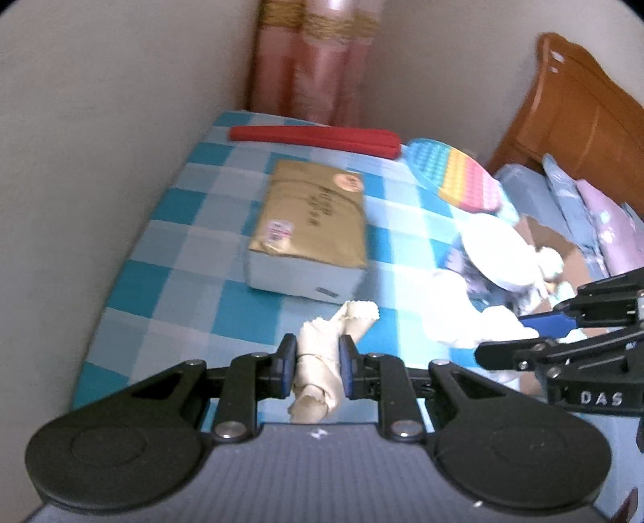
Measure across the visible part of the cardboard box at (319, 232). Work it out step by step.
Real size ≈ 9.0 cm
Endpoints: (258, 220), (364, 241)
Size in pixels = √((364 − 258)² + (241 − 220)²) = 108 px
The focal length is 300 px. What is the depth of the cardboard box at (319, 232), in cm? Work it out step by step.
Distance = focal length × real size ÷ size in pixels = 300 × 9.0 ÷ 108 = 25.0 cm
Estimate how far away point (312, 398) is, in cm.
12.2
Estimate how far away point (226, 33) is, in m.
0.33
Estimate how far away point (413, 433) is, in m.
0.06
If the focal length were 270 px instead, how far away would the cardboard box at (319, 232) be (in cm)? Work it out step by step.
Distance = focal length × real size ÷ size in pixels = 270 × 9.0 ÷ 108 = 22.5 cm
